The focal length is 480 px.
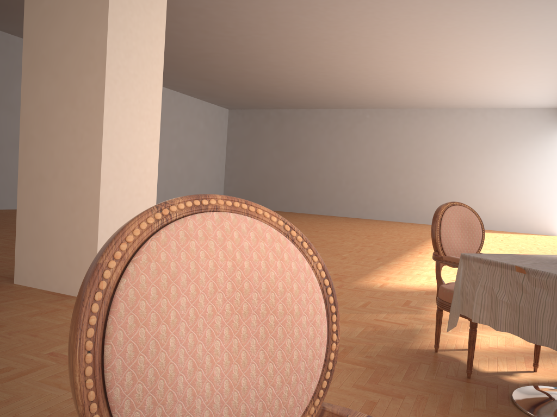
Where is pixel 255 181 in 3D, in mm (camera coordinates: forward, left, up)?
(19449, 932, 1322)

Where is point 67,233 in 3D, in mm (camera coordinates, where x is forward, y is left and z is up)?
(3740, 1639, -151)

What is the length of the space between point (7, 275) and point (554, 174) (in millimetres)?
15580

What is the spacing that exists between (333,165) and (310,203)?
170cm

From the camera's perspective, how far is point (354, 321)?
3537 millimetres

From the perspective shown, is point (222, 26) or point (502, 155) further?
point (502, 155)

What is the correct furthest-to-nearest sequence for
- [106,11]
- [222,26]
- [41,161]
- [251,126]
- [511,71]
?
[251,126], [511,71], [222,26], [41,161], [106,11]

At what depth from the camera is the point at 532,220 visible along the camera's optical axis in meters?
15.4

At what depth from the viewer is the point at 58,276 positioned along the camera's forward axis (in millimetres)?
3787

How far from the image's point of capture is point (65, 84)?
3712mm

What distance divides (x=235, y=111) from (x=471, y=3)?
43.2 ft

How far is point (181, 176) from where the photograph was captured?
56.9 feet

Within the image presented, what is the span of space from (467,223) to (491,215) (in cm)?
1413

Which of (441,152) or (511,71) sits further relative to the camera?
(441,152)

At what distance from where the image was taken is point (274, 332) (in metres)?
0.67

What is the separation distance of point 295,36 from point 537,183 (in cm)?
1004

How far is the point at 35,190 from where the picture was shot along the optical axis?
12.7 ft

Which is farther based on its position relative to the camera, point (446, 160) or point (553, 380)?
point (446, 160)

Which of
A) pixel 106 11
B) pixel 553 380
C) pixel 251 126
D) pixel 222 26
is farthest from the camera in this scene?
pixel 251 126

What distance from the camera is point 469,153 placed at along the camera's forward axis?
16.1 meters

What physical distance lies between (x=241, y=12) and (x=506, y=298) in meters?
7.73

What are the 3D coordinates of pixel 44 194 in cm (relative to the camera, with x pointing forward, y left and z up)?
(383, 185, 16)

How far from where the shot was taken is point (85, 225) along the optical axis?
3.66m
